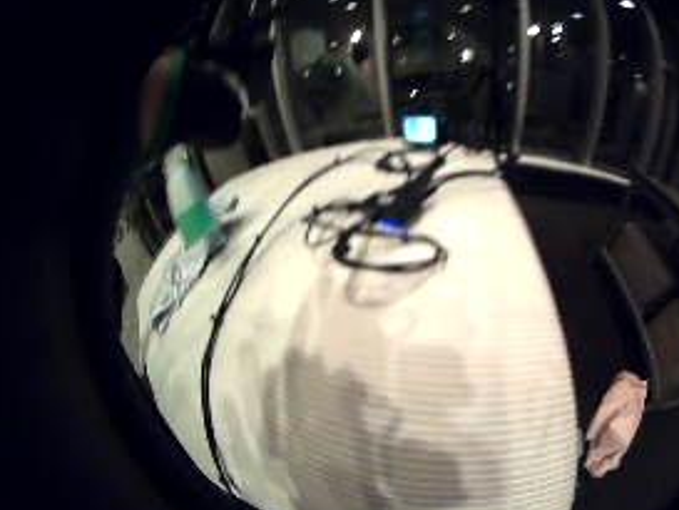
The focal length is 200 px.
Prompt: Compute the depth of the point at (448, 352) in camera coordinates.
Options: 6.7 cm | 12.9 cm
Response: 12.9 cm

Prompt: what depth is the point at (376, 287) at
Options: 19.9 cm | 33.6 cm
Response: 19.9 cm

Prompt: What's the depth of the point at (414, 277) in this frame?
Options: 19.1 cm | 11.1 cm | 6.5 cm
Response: 19.1 cm

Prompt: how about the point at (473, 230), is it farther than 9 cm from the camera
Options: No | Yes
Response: Yes

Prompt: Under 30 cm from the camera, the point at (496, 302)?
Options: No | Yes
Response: Yes

